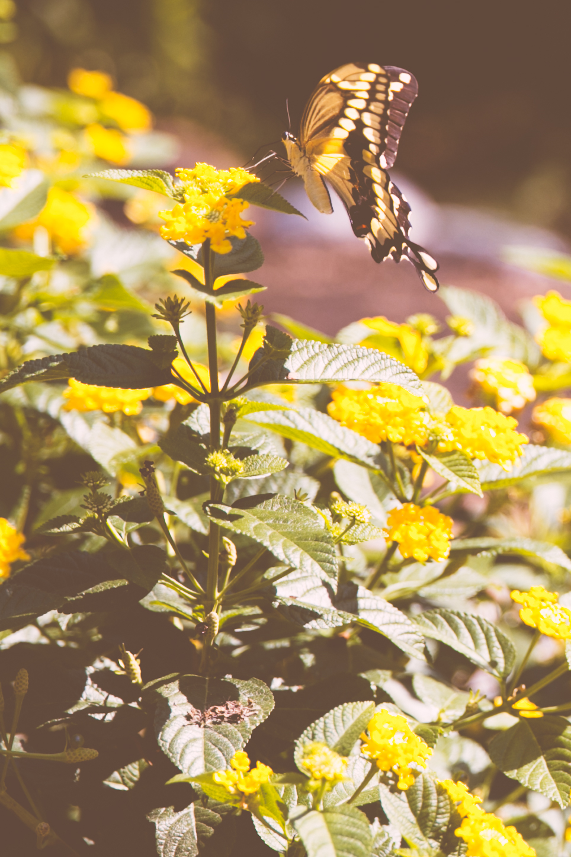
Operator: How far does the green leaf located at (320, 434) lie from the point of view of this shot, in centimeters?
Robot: About 33 centimeters.
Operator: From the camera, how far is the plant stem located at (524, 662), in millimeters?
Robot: About 310 millimeters.
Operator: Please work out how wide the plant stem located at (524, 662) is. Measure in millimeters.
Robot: About 2 millimeters.
